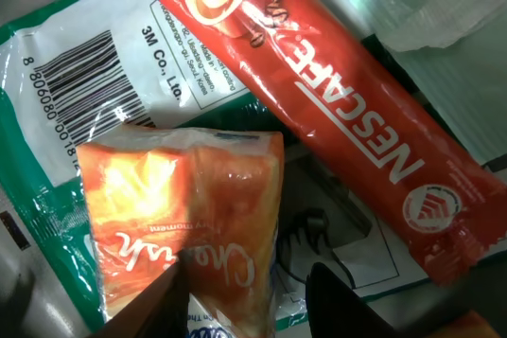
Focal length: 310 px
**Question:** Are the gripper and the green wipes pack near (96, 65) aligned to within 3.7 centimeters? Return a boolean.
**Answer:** false

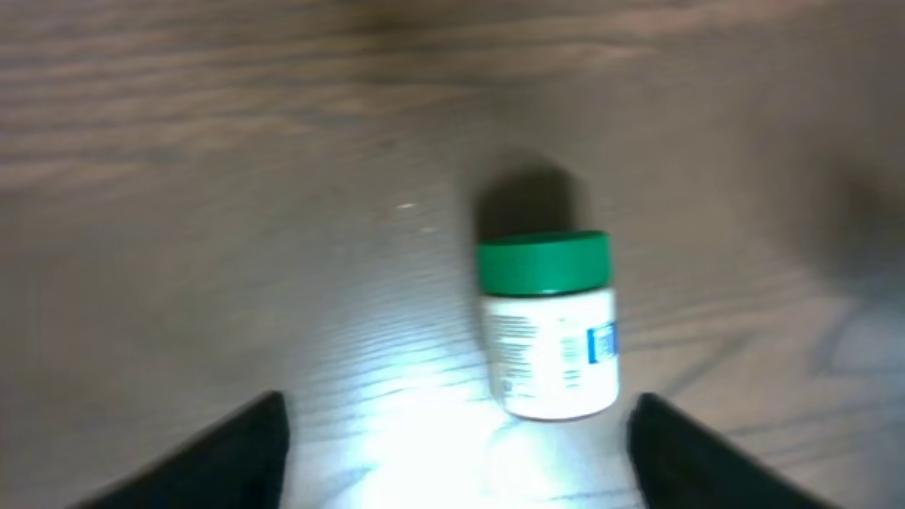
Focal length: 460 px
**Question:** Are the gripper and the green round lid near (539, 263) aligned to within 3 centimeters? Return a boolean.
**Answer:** false

